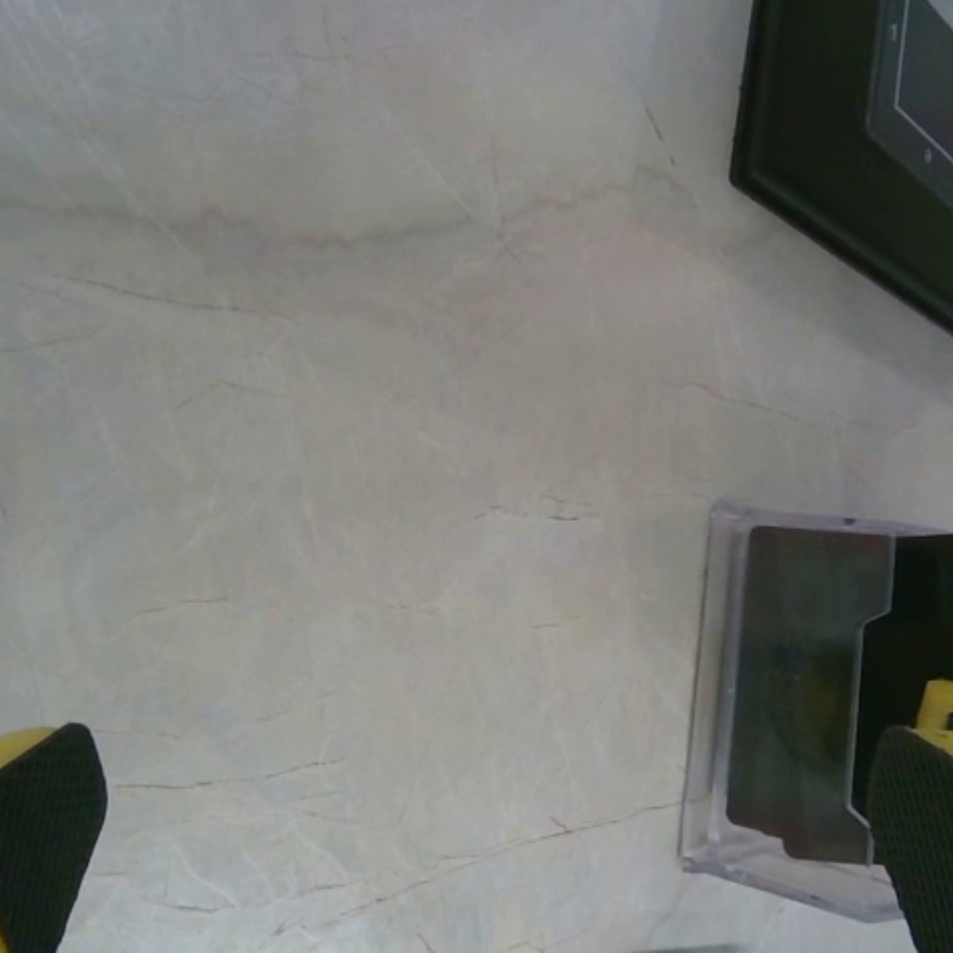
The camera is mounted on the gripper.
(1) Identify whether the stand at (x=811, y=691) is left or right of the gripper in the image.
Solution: right
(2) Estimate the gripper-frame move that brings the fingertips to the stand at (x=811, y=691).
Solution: right 94 mm / down 81 mm / forward 105 mm
